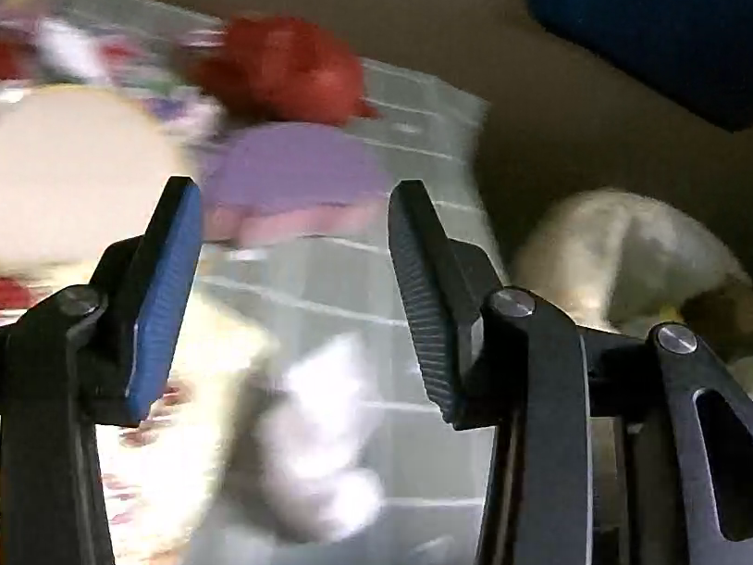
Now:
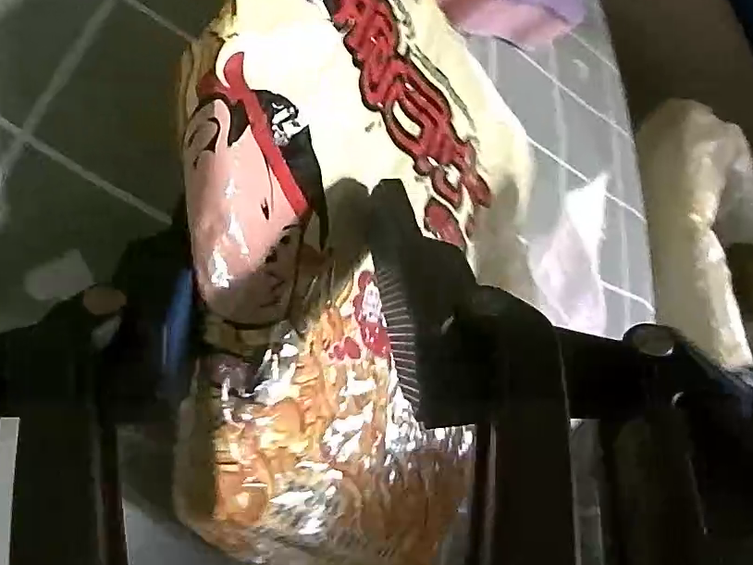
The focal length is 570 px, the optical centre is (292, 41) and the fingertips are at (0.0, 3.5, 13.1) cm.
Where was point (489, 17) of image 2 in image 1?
[273, 229]
